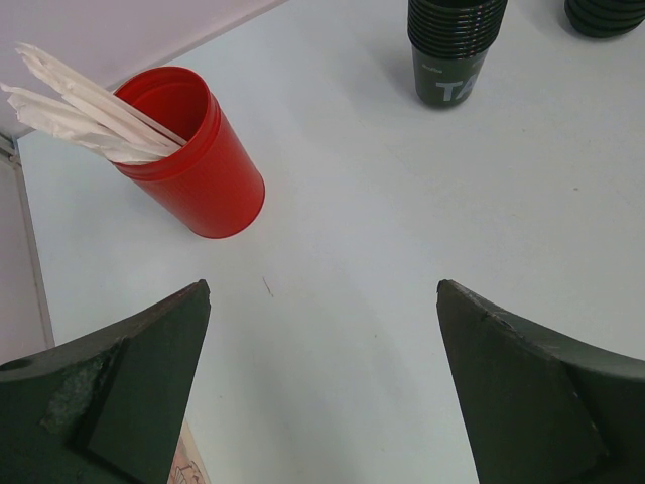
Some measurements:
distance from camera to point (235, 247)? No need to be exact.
45 centimeters
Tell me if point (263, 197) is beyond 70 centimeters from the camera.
no
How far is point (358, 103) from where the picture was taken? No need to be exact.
49 centimeters
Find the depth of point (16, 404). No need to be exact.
6 centimeters
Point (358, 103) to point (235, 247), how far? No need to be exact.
24 centimeters
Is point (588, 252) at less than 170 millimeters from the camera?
no
